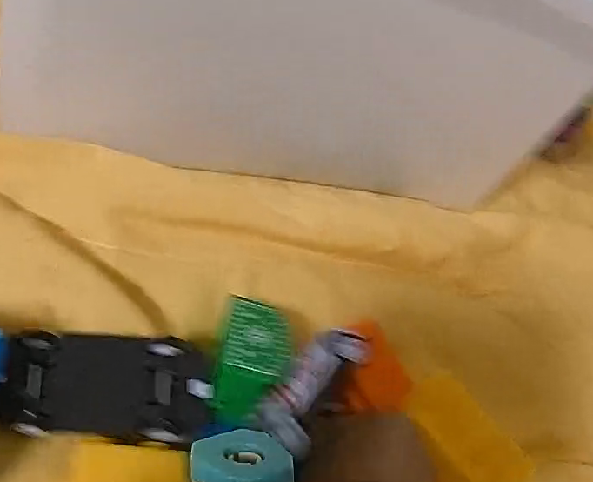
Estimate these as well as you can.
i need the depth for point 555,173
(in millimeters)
379
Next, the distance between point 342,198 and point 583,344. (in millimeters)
131
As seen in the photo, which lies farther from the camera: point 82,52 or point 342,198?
point 342,198
